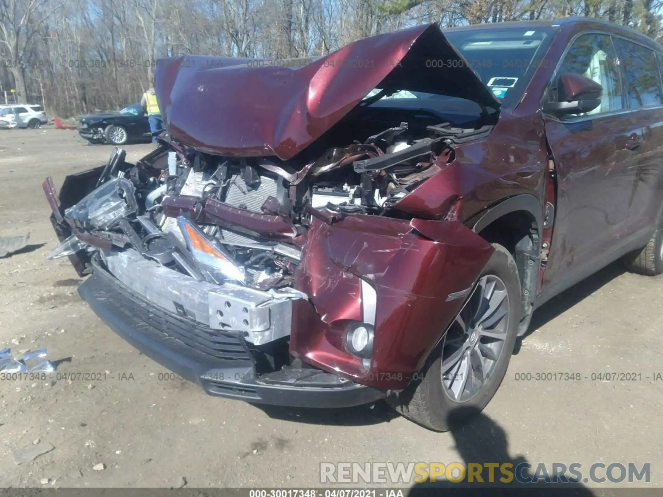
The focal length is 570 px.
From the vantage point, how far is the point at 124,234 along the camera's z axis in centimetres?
329

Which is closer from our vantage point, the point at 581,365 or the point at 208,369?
the point at 208,369

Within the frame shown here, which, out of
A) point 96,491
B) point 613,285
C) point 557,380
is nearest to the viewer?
point 96,491

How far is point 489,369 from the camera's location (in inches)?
122

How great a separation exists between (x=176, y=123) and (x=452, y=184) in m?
1.74

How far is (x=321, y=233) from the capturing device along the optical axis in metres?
2.50

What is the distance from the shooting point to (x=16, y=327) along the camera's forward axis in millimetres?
4004

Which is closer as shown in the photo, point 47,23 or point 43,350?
point 43,350

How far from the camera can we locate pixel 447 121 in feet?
10.3

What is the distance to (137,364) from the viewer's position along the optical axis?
3578mm

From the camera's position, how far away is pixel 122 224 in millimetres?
3308

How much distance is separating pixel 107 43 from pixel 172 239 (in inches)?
2168

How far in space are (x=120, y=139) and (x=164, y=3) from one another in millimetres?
24941

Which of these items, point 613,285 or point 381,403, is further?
point 613,285

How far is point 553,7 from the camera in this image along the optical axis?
744 inches

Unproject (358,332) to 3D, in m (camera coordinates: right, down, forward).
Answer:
(0.11, 0.34, 2.35)

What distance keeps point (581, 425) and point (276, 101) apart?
2.35 meters

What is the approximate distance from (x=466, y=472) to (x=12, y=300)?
3.68 metres

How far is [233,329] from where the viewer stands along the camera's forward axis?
2346 millimetres

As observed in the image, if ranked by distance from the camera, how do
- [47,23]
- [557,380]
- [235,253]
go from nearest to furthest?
[235,253] < [557,380] < [47,23]

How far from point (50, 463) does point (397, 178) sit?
209 cm

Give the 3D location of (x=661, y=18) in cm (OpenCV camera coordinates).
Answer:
(1263, -883, 2199)

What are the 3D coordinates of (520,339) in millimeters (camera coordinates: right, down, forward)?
(1208, 579, 3655)
